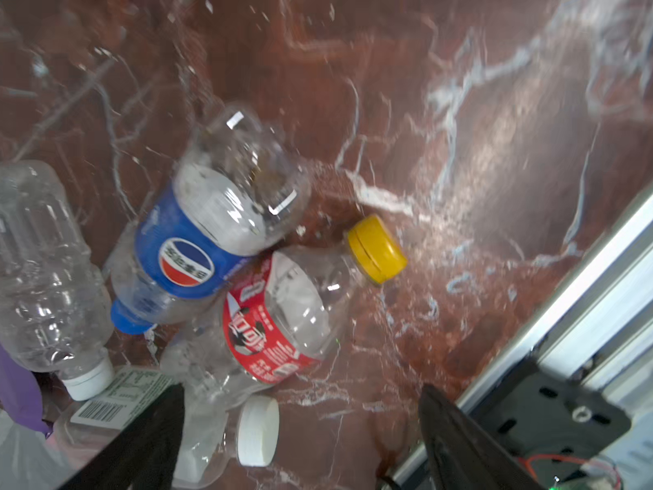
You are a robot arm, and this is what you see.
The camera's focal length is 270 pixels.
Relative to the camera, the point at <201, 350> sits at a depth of 0.147 m.
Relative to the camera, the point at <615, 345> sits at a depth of 0.175 m.
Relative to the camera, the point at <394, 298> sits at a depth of 0.185 m.
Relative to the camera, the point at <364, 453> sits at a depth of 0.234 m.
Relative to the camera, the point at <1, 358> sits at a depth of 0.244 m.
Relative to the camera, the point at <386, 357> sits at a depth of 0.201 m.
